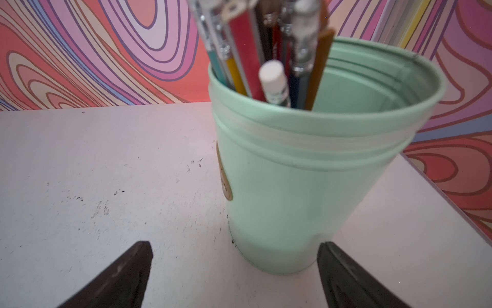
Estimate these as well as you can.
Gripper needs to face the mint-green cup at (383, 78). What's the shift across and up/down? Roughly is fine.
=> Right by 9 cm and up by 8 cm
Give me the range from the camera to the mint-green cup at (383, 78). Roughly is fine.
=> 10 cm
